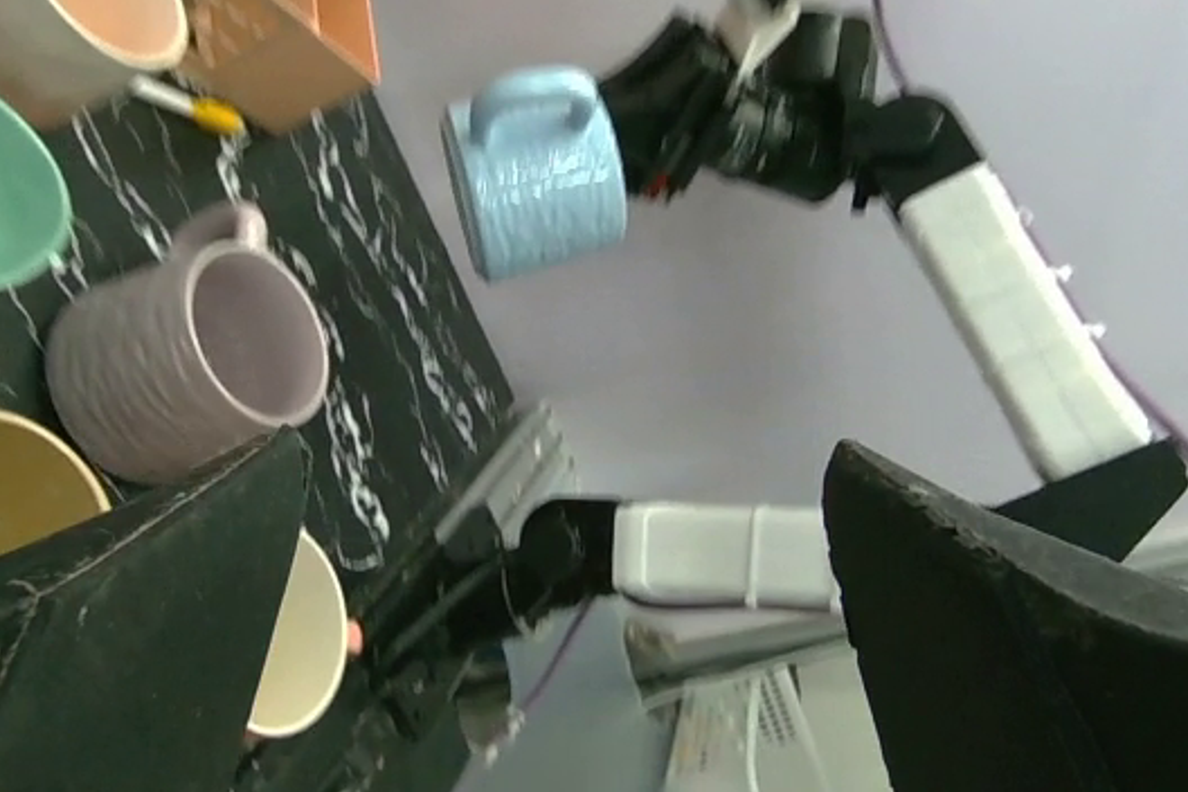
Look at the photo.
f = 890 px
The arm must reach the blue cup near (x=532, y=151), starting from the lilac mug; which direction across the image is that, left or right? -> right
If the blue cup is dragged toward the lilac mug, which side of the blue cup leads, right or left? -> left
